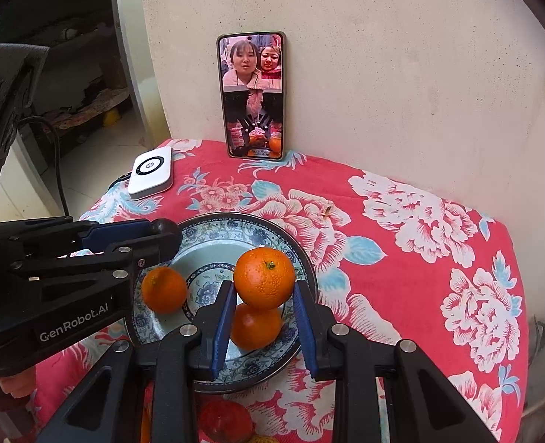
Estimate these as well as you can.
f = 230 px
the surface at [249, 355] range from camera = 131 mm
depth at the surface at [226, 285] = 112 mm
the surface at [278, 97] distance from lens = 228 mm
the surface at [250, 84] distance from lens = 222 mm
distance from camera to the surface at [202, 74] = 246 mm
